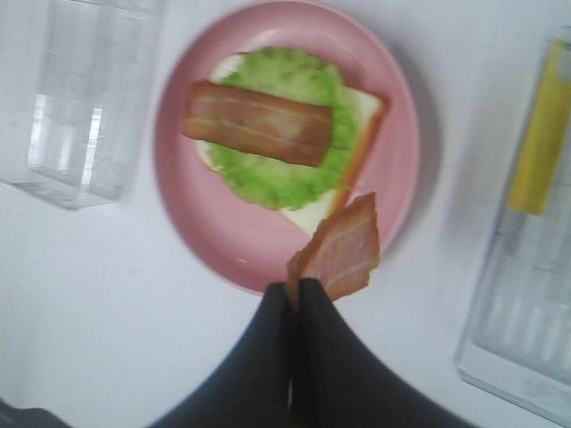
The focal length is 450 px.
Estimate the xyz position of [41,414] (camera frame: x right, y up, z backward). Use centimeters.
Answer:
(-24.2, -21.6, -44.6)

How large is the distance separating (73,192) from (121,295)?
0.347 feet

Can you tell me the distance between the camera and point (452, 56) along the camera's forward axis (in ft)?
0.963

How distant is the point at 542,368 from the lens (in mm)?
274

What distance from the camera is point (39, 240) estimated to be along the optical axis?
0.450 m

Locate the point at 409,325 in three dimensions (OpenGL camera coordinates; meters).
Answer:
(0.084, -0.088, -0.305)

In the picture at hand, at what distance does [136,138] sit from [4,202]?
185mm

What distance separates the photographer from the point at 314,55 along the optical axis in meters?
0.304

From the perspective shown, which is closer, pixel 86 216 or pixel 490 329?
pixel 490 329

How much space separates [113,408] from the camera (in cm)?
40.9

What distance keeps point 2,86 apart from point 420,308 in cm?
44.3

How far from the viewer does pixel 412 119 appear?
27.3 centimetres

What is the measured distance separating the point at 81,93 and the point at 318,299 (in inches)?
15.51

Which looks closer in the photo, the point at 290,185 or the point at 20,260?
the point at 290,185

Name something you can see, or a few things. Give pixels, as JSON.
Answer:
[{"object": "bacon strip", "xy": [342, 249]}]

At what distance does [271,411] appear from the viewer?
2.52 inches

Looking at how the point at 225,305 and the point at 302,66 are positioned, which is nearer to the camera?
the point at 302,66

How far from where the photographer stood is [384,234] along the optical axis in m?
0.286
